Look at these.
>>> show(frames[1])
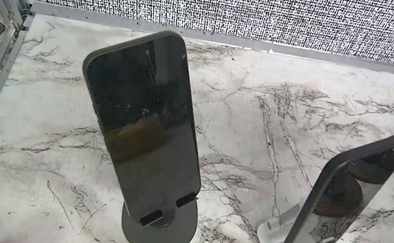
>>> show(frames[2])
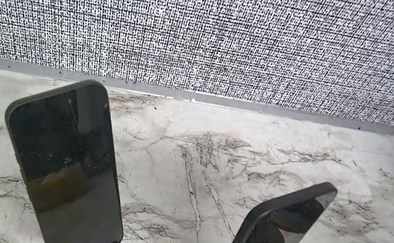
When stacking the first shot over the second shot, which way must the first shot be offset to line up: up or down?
Down.
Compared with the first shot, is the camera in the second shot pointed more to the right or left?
Right.
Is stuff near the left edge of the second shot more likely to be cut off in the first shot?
No.
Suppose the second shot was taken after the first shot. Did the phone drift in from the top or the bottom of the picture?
The top.
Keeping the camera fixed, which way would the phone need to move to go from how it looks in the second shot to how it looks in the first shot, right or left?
Right.
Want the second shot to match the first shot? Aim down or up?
Down.
